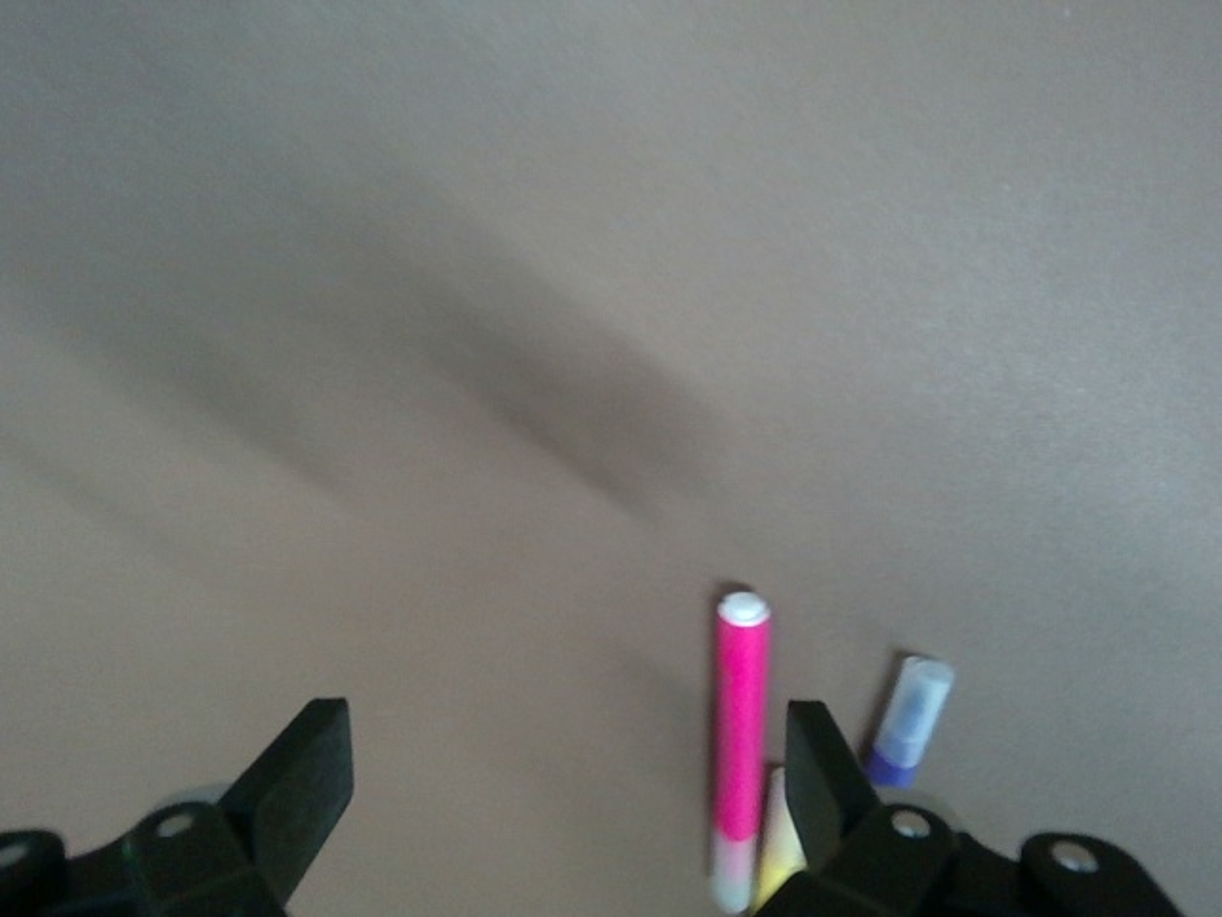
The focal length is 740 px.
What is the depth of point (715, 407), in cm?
22.5
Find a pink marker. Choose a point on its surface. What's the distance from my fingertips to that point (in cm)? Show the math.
Where the fingertips would meet: pixel (569, 746), depth ≈ 16.4 cm
Pink marker: pixel (743, 747), depth ≈ 25.5 cm
Forward = object depth - fingertip depth = 25.5 - 16.4 = 9.1 cm
Right of the fingertips ≈ 5.4 cm
Down from the fingertips ≈ 3.5 cm
Total distance = √(forward² + right² + down²) = √(9.1² + 5.4² + 3.5²) = 11.1 cm
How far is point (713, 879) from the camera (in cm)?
28.3
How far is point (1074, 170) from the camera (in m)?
0.191
